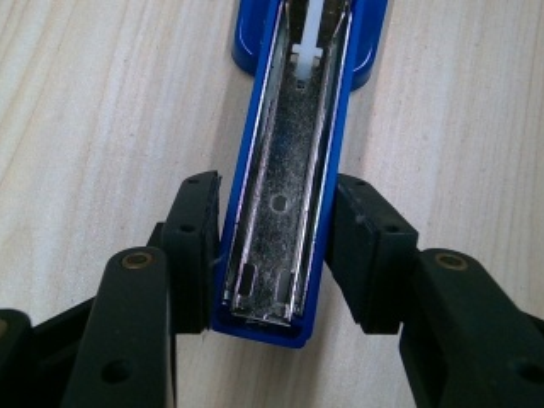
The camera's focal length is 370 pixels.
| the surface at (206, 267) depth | 7.8 centimeters |
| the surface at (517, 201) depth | 13.1 centimeters |
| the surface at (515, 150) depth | 13.4 centimeters |
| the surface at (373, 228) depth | 7.7 centimeters |
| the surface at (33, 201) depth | 12.1 centimeters |
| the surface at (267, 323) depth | 8.5 centimeters |
